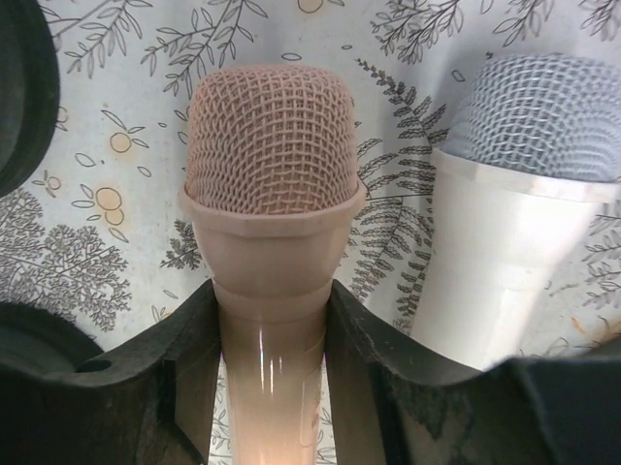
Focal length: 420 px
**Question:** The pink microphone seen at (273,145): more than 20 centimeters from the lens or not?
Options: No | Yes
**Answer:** No

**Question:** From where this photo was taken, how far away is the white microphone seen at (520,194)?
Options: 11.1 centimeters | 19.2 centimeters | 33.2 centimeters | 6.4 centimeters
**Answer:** 11.1 centimeters

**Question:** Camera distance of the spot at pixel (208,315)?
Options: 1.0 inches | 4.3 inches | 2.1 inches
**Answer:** 4.3 inches

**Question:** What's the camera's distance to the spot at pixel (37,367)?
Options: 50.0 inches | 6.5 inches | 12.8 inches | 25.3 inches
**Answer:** 6.5 inches

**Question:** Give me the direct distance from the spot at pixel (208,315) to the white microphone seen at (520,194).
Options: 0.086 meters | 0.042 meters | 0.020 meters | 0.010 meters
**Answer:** 0.086 meters

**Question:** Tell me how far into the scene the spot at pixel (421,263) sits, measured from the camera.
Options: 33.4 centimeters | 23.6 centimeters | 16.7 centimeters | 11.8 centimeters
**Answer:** 16.7 centimeters

